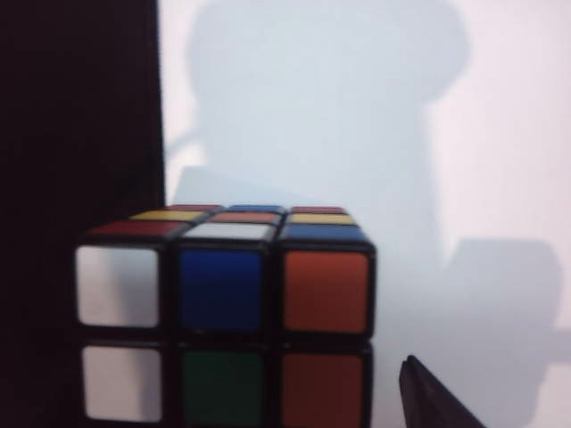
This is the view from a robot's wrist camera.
I want to know how far the spot at pixel (376,148) is from the camera. 13 cm
Say how far the spot at pixel (410,314) is from the spot at pixel (468,76). 8 cm
From the spot at pixel (522,250), how far is the spot at pixel (376,148)? 6 cm
At what distance from the camera does the spot at pixel (281,188) appear? 13 cm
distance camera the spot at pixel (522,250) 13 cm
what's the real distance the spot at pixel (4,196) to the spot at pixel (281,188) 9 cm
what is distance of the spot at pixel (4,196) to the camera 13 cm
